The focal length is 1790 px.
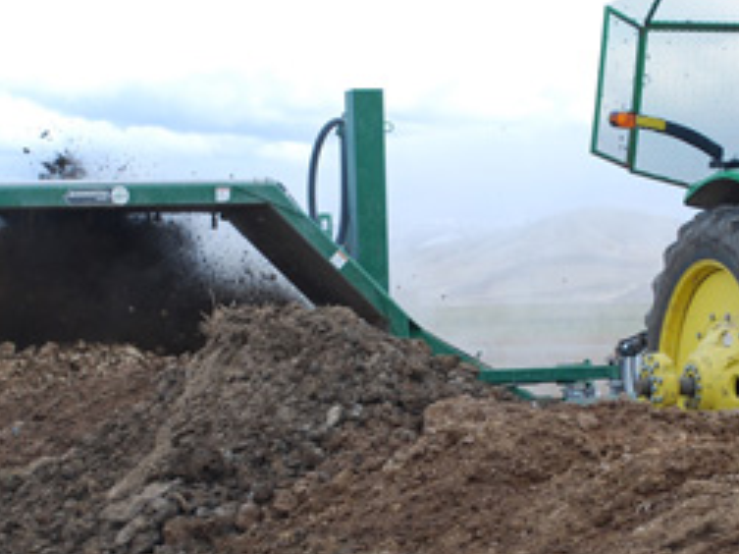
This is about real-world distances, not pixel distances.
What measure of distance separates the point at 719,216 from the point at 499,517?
2961 millimetres

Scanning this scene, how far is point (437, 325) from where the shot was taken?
466 inches

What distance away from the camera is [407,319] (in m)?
10.1

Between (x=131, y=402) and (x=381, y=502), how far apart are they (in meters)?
2.80

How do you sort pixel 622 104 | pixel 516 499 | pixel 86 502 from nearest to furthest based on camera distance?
1. pixel 516 499
2. pixel 86 502
3. pixel 622 104

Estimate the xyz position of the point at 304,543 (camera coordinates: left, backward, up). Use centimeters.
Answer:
(23, -627, -93)

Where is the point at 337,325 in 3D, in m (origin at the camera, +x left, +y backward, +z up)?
(0.15, -8.41, -0.23)

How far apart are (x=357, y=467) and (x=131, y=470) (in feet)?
4.09

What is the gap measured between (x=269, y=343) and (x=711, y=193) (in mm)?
2319

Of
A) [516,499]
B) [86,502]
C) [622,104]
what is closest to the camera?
[516,499]

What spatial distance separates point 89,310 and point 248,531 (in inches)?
170

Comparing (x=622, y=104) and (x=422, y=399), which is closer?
(x=422, y=399)

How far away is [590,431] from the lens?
6696 millimetres

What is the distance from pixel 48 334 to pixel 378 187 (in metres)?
2.14

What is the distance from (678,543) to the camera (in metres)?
4.97

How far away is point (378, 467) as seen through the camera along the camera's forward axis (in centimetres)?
691

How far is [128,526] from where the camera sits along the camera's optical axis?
6969 mm

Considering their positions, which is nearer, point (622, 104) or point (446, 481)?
point (446, 481)

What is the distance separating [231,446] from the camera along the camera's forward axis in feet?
24.0

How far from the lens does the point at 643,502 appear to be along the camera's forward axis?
5.53 metres

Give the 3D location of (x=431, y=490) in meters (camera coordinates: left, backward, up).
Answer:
(-0.22, -6.30, -0.75)

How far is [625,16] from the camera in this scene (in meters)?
9.20

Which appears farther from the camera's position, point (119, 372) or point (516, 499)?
point (119, 372)
